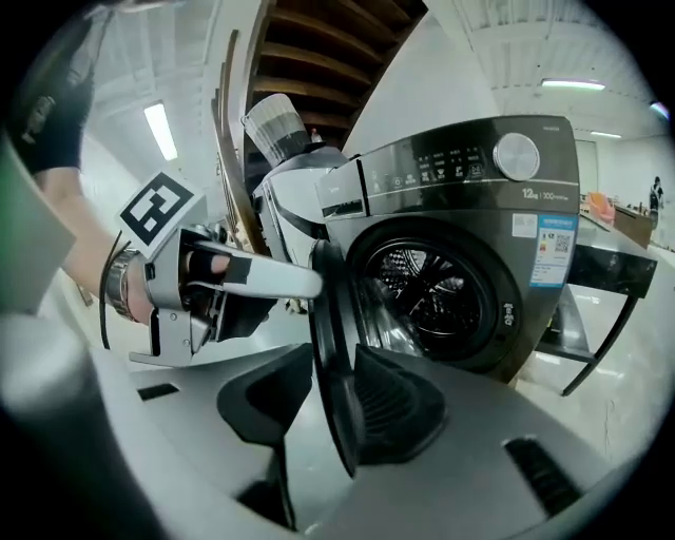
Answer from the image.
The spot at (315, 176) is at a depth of 729 millimeters.
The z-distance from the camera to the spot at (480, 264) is 221 millimeters.
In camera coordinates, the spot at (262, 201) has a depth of 953 millimeters.
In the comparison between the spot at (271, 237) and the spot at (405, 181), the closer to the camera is the spot at (405, 181).
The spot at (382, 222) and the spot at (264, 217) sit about 972 millimeters from each other.
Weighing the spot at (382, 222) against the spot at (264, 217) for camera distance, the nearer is the spot at (382, 222).
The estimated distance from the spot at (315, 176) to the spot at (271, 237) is 551 millimeters.
